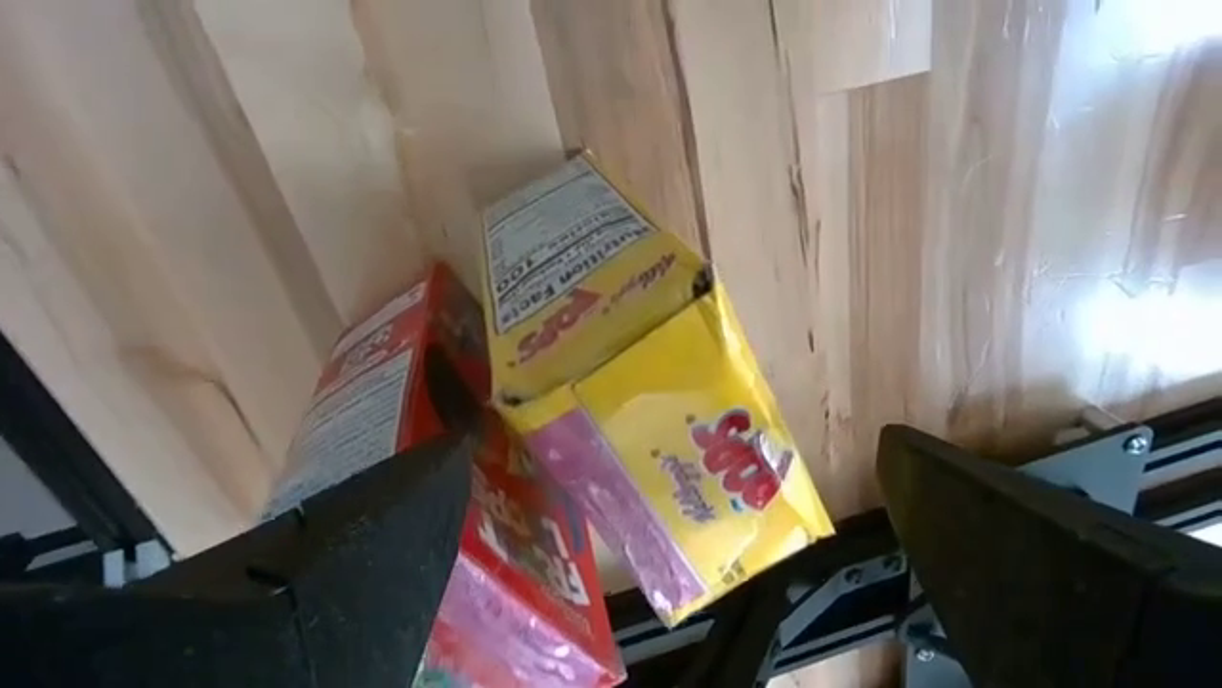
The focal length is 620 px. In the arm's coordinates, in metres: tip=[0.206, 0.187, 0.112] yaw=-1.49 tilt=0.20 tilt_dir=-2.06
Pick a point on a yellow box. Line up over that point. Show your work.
Yellow box: at (640, 364)
Spot straight below the gripper: (681, 448)
Offset right in the picture ≈ -0.009 m
Offset up in the picture ≈ 0.019 m
Picture right, in the arm's axes = (cos(yaw), sin(yaw)) = (cos(-1.49), sin(-1.49)) = (0.081, -0.997)
Picture up, in the arm's axes = (-sin(yaw), cos(yaw)) = (0.997, 0.081)
Move = offset right × picture right + offset up × picture up = -0.009 × (0.081, -0.997) + 0.019 × (0.997, 0.081) = (0.018, 0.011) m
Goal = tip + move = (0.206, 0.187) + (0.018, 0.011) = (0.224, 0.198) m
Distance to move = √(0.018² + 0.011²) = 0.021 m
Already lined up (within 0.02 m)? 0.021 ≥ 0.02, so no
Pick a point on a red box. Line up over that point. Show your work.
Red box: at (382, 400)
Spot straight below the gripper: (681, 448)
Offset right in the picture ≈ -0.059 m
Offset up in the picture ≈ -0.007 m (measured parallel to the ground, though from here the point appears above the landing spot)
Picture right, in the arm's axes = (cos(yaw), sin(yaw)) = (cos(-1.49), sin(-1.49)) = (0.081, -0.997)
Picture up, in the arm's axes = (-sin(yaw), cos(yaw)) = (0.997, 0.081)
Move = offset right × picture right + offset up × picture up = -0.059 × (0.081, -0.997) + (-0.007) × (0.997, 0.081) = (-0.012, 0.058) m
Goal = tip + move = (0.206, 0.187) + (-0.012, 0.058) = (0.194, 0.245) m
Distance to move = √((-0.012)² + 0.058²) = 0.059 m
Already lined up (within 0.02 m)? 0.059 ≥ 0.02, so no
